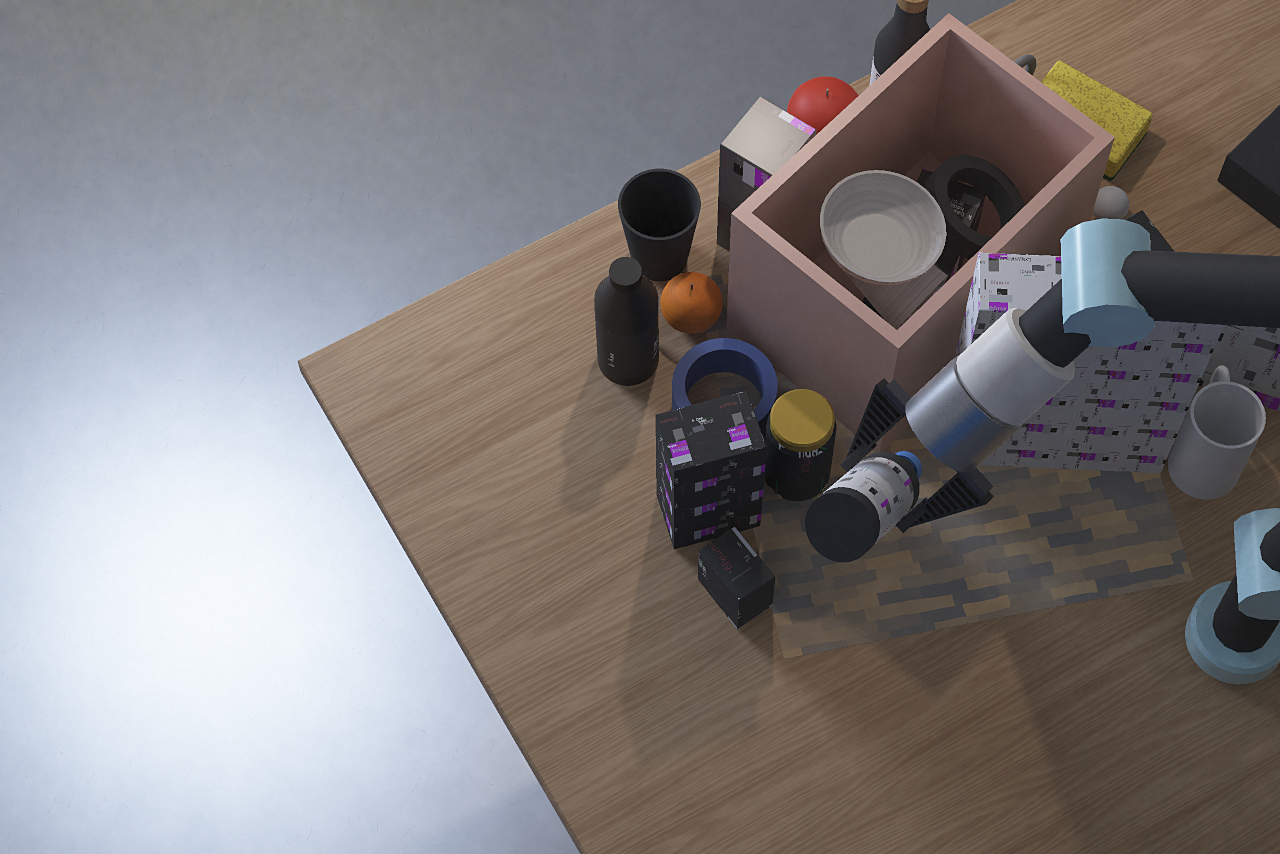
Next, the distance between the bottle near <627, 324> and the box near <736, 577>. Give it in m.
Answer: About 0.26 m.
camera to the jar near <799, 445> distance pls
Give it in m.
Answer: About 2.23 m.
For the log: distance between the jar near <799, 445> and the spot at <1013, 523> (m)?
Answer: About 0.24 m.
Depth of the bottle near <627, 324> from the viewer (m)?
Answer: About 2.29 m.
